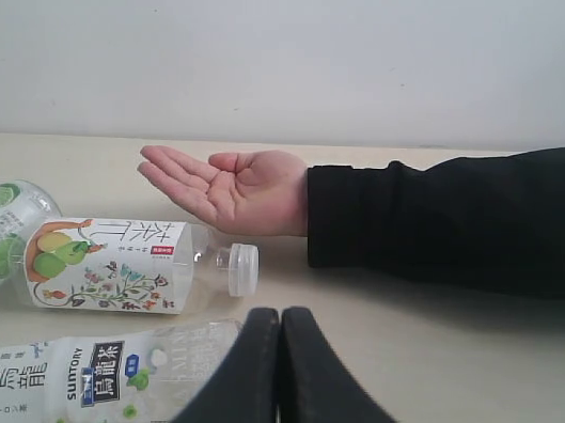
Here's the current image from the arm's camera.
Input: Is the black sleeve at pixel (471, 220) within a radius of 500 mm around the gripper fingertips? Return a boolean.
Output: True
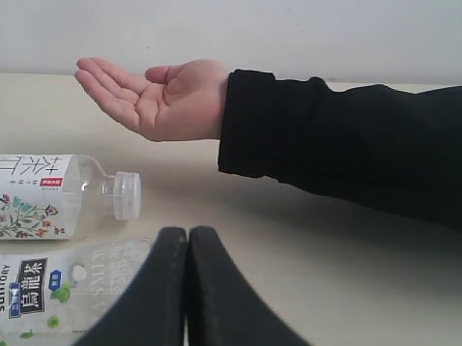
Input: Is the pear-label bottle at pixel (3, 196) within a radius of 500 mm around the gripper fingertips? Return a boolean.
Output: True
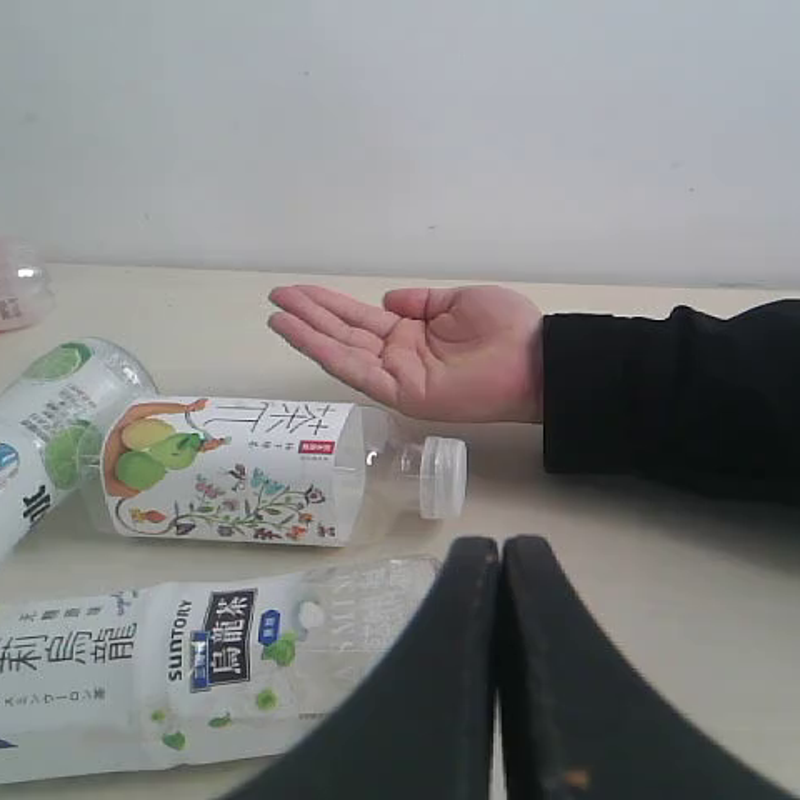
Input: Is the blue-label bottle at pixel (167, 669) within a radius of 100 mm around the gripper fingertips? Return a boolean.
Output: False
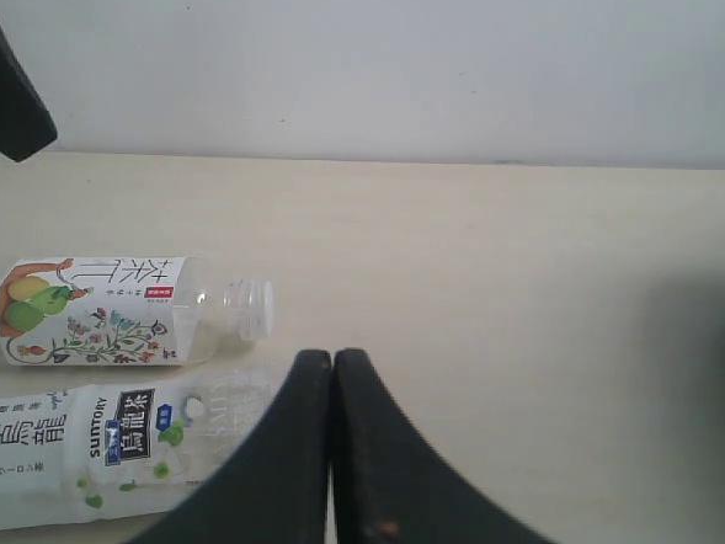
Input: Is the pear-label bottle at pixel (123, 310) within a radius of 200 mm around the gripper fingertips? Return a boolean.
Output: False
